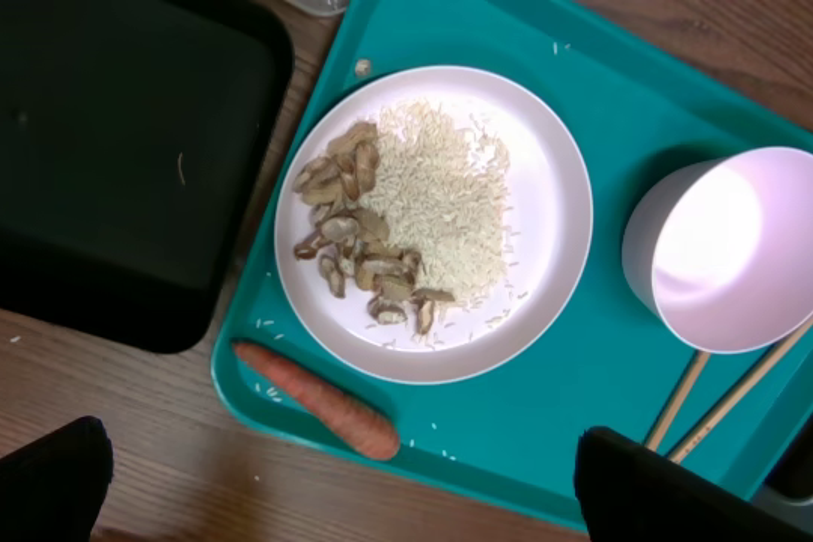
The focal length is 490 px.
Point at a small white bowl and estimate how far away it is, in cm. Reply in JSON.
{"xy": [727, 247], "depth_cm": 31.8}
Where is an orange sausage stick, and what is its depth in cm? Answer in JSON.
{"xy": [312, 399], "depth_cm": 30.3}
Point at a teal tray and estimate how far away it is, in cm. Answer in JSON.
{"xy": [584, 393], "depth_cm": 34.5}
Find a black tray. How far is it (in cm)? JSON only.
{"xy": [44, 151], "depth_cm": 26.9}
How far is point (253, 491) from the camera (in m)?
0.346
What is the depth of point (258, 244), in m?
0.279
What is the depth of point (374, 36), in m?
0.268
